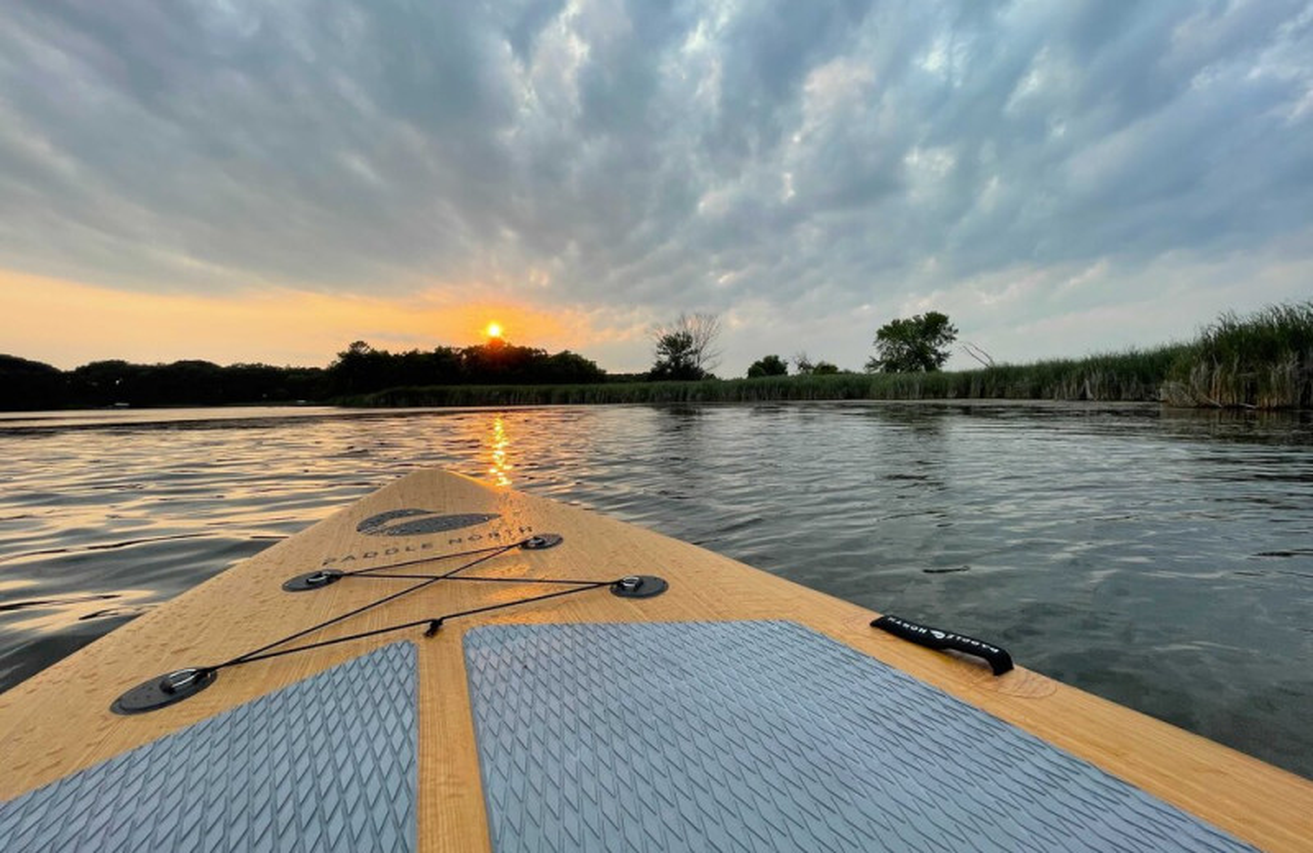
distance from camera to the black carry handle strap at pixel 946,642:
78.6 cm
